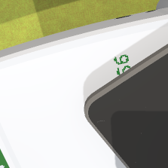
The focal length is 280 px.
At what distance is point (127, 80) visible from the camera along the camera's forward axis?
0.459 ft

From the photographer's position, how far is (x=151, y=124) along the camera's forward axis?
149mm

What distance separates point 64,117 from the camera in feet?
0.512

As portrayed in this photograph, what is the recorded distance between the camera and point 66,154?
6.50 inches
